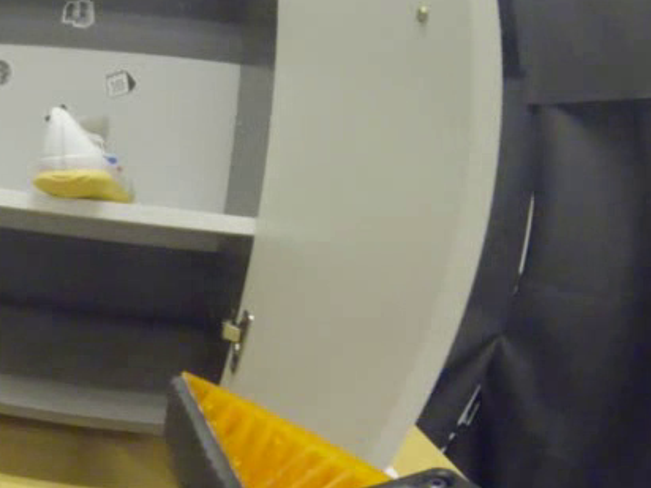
<question>Estimate depth: point [204, 114]. Give it in inches.</question>
<answer>Approximately 25.3 inches.</answer>
<question>Which object, point [337, 476] or the small shoe at pixel [76, 160], has more distance to the camera?</question>
<answer>The small shoe at pixel [76, 160].</answer>
<question>Which one is more in the foreground, point [264, 340] or point [253, 185]?</question>
<answer>Point [264, 340].</answer>
<question>Which is closest to the camera between point [87, 7] and point [470, 334]?</question>
<answer>Point [87, 7].</answer>
<question>33 inches — is point [438, 390] closer than that to the camera?</question>
<answer>No.</answer>
